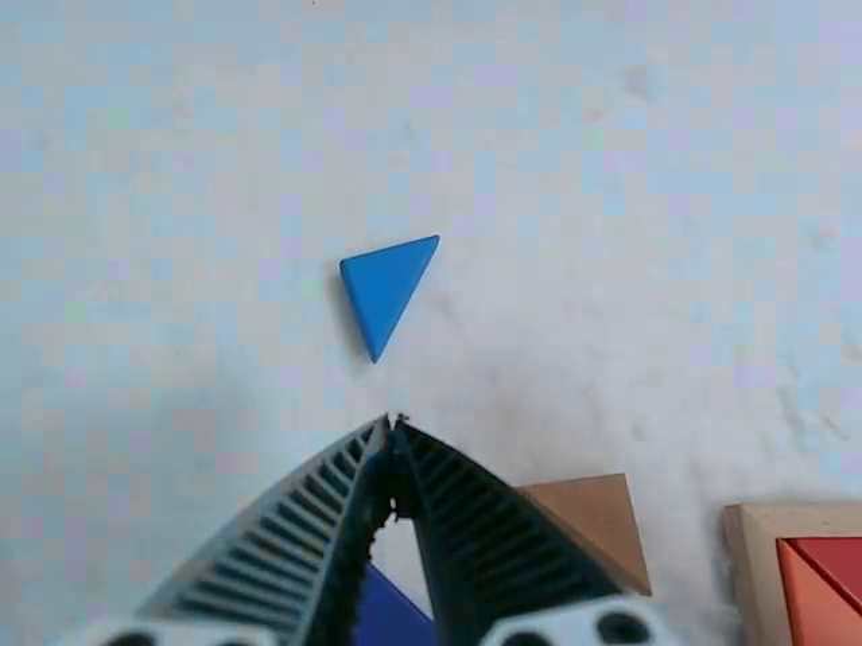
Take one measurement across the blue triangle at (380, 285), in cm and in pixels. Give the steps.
Actual span ≈ 2.3 cm
Opposite edges: (341, 265), (408, 300)
Span in the image = sqrt((408 - 341)^2 + (300 - 265)^2) = 76 px
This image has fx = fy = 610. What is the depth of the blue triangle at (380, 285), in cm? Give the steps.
Distance = focal length * actual span / span in the image = 610 * 2.3 / 76 = 18.5 cm
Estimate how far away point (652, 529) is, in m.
0.180
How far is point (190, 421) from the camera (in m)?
0.169
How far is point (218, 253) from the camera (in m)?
0.187
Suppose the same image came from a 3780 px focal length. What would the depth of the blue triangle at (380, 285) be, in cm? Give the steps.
Distance = focal length * actual span / span in the image = 3780 * 2.3 / 76 = 114.4 cm
